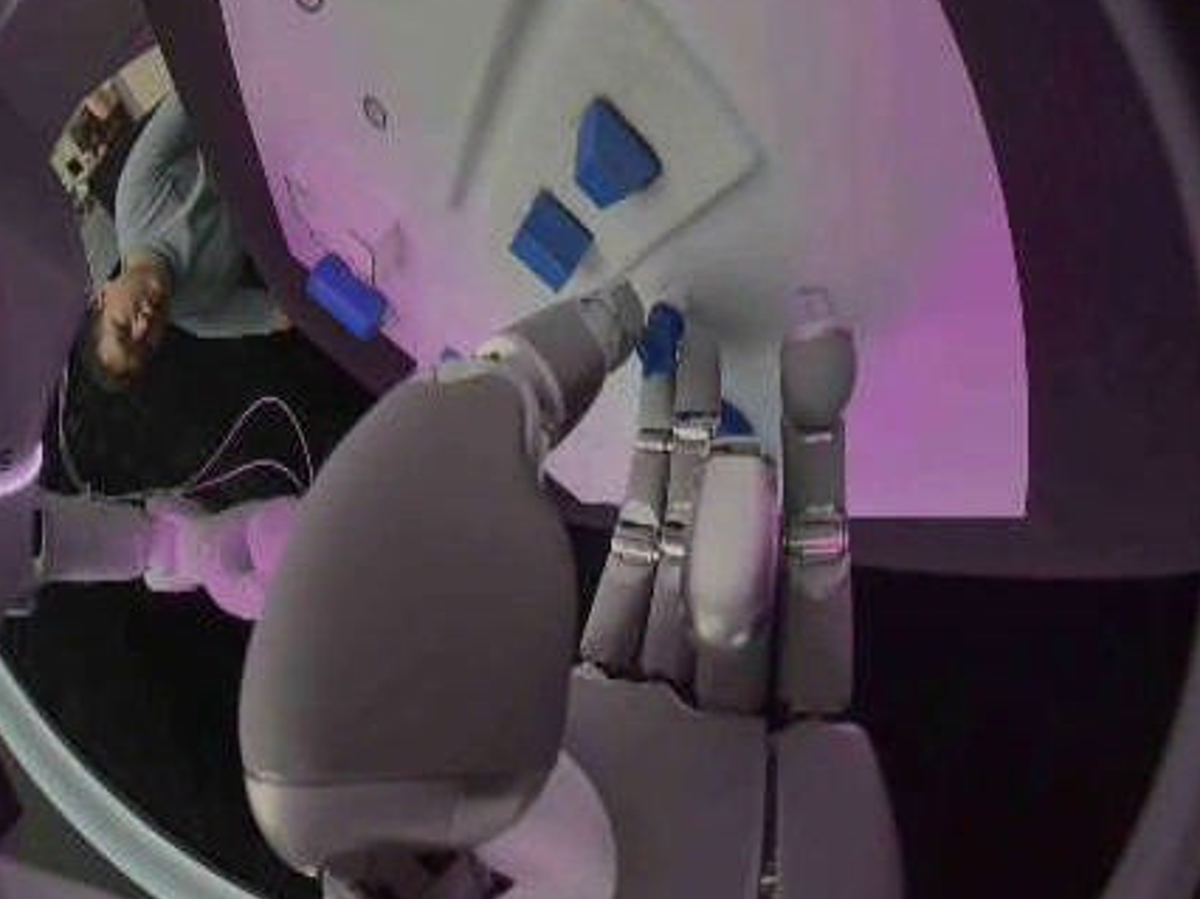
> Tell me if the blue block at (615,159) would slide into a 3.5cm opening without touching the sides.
Yes
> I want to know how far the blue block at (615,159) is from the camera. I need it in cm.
8.2cm
